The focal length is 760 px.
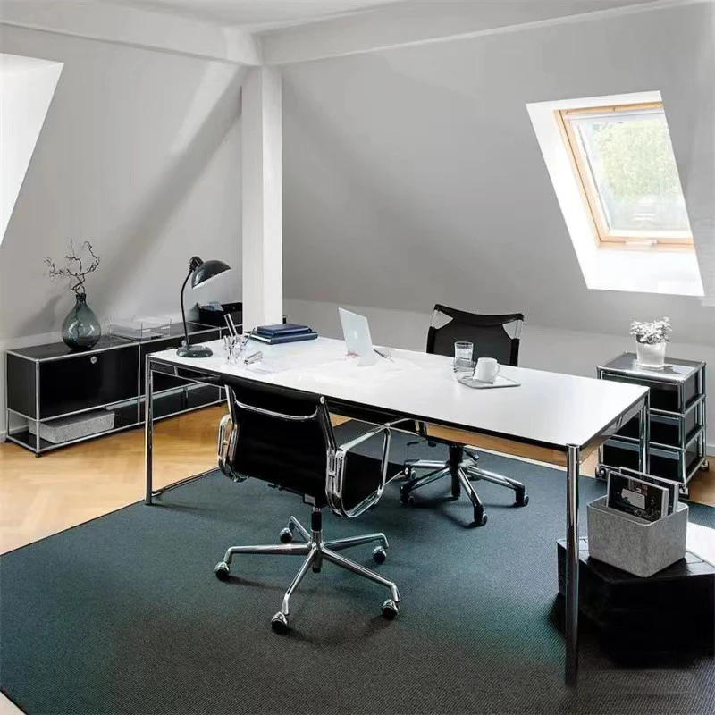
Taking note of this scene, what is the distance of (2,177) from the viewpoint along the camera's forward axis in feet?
14.2

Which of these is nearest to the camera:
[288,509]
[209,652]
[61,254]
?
[209,652]

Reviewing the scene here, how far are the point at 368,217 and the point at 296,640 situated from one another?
3.44m

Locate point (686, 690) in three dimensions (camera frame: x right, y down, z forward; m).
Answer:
(1.08, 1.10, 2.49)

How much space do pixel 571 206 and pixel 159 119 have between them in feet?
8.47

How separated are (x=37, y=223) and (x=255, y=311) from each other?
1449mm

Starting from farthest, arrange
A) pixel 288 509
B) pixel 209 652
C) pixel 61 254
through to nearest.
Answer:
pixel 61 254, pixel 288 509, pixel 209 652

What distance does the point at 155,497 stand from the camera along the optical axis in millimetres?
4082

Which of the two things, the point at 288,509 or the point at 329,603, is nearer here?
the point at 329,603

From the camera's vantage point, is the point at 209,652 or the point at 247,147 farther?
the point at 247,147

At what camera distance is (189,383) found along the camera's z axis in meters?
5.84

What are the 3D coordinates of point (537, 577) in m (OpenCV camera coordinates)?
(0.77, 0.94, 3.23)

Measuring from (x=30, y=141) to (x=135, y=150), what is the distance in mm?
663

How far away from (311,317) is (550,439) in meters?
4.37

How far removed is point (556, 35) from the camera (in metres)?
3.68

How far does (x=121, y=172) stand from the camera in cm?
468

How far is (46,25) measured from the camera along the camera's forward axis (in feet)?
11.7

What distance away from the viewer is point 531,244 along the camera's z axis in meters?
4.95

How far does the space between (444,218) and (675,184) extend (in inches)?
57.3

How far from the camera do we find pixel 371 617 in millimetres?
2938

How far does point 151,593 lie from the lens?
3076 millimetres

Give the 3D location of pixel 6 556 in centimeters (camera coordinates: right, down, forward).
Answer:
(-157, 89, 338)
